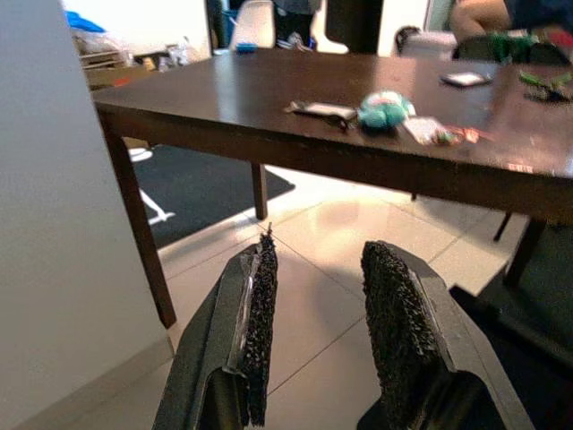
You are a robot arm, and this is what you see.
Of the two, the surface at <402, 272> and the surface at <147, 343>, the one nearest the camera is the surface at <402, 272>.
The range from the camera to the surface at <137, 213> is 84.9 cm.
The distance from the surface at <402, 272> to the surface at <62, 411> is 98.6 cm.
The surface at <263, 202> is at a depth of 144.8 cm.
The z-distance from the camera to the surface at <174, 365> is 7.3 cm.
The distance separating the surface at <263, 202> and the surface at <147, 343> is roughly 71.3 cm.
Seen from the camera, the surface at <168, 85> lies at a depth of 80.1 cm.
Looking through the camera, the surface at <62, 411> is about 80.0 cm away.
